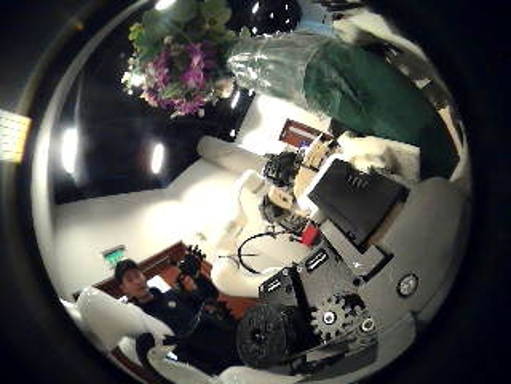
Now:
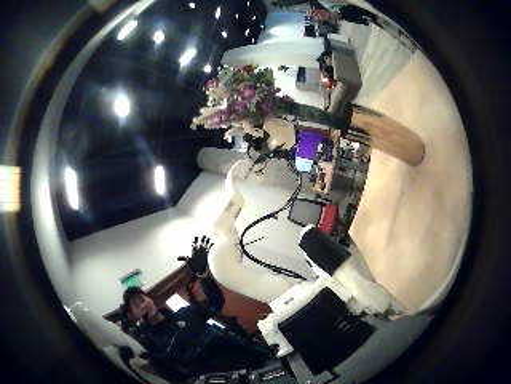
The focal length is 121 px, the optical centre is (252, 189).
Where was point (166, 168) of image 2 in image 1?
[165, 149]
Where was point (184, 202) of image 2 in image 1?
[177, 185]
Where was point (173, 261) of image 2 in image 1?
[158, 243]
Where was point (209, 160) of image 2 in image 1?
[209, 149]
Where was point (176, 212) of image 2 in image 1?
[167, 193]
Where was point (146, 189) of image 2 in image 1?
[141, 165]
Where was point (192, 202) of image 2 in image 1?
[185, 186]
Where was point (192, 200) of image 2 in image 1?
[185, 185]
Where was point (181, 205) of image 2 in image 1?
[173, 187]
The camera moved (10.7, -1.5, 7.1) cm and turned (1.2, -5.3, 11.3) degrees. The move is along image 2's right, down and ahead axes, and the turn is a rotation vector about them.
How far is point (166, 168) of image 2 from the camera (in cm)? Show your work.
Match in image 1: (165, 149)
Lens distortion: too large to triangulate
Estimated depth ≈ 244.9 cm
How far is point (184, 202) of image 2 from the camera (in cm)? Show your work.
Match in image 1: (177, 185)
Lens distortion: too large to triangulate
Estimated depth ≈ 251.5 cm
